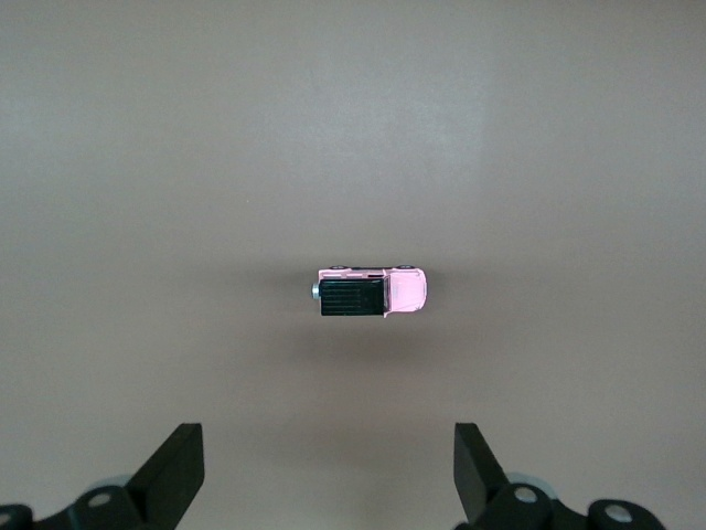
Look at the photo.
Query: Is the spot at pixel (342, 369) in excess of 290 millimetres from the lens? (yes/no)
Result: yes
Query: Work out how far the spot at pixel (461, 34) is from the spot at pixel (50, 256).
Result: around 559 millimetres
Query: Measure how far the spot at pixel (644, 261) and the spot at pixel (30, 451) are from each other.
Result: around 836 millimetres
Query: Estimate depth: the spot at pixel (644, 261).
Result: around 501 millimetres
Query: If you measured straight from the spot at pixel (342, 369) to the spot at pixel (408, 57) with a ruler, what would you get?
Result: around 375 millimetres
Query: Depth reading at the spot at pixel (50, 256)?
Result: around 532 millimetres
